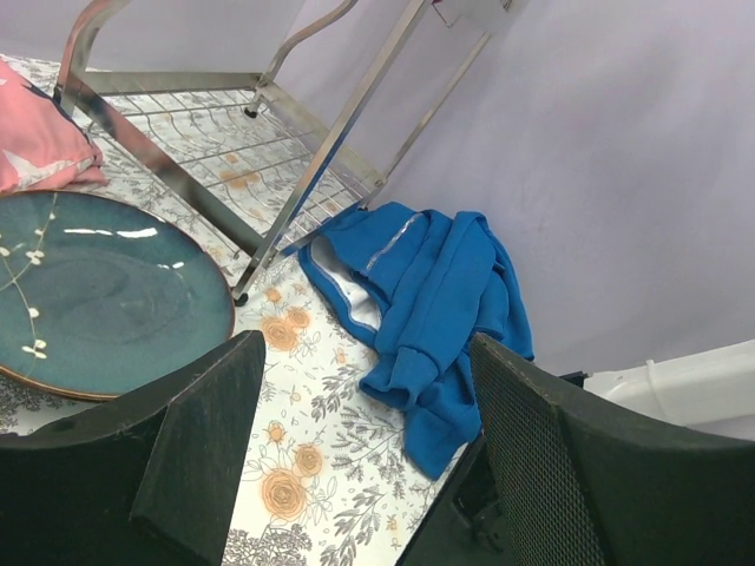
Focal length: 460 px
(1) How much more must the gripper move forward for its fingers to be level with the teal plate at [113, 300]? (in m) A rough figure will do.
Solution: 0.15 m
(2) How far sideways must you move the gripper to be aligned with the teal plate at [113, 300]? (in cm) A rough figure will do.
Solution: left 21 cm
